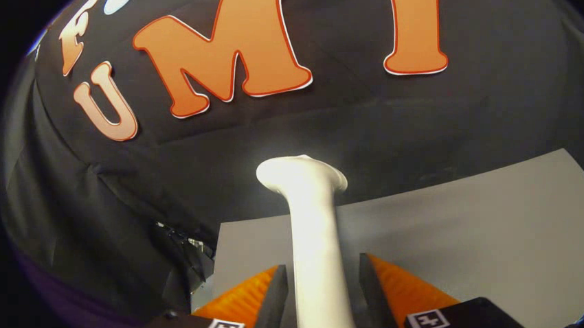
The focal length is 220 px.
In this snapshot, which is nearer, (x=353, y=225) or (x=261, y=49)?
(x=353, y=225)

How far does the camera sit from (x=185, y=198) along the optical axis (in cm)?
77.5

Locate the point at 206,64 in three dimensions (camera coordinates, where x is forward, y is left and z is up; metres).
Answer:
(0.427, 0.195, 0.253)

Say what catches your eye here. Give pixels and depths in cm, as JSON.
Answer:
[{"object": "grey table", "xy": [494, 229], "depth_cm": 13.3}, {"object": "garment steamer", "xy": [315, 263], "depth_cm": 12.6}]

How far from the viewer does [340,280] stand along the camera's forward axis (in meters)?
0.117

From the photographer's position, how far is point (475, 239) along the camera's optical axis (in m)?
0.135

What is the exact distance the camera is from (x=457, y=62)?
1.230 ft

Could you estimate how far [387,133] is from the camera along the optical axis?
1.786 feet

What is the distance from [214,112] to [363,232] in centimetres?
48.0

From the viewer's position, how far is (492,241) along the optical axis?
12.5cm

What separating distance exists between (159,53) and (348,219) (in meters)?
0.549

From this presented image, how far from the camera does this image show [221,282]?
0.540 ft

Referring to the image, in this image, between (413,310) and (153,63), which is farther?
(153,63)

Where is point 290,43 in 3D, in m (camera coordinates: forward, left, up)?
(0.398, 0.012, 0.282)

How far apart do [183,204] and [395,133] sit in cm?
79.3

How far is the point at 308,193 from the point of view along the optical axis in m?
0.171

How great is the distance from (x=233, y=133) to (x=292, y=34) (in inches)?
12.27

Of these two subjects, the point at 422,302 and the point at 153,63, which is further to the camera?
the point at 153,63
